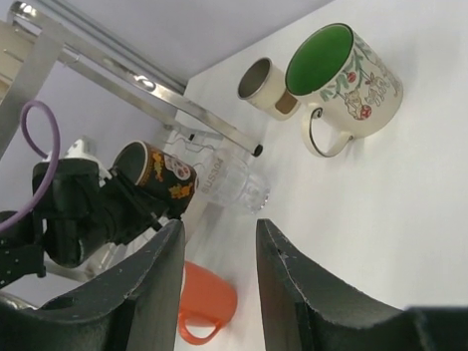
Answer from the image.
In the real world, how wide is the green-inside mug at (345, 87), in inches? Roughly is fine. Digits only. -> 6
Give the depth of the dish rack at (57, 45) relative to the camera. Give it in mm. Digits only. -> 503
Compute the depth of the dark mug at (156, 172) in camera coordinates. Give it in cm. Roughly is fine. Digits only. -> 55
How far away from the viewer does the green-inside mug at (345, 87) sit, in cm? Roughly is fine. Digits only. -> 44
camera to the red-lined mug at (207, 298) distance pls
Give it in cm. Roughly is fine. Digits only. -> 51
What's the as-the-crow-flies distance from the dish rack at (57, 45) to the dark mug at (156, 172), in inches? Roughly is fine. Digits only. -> 8
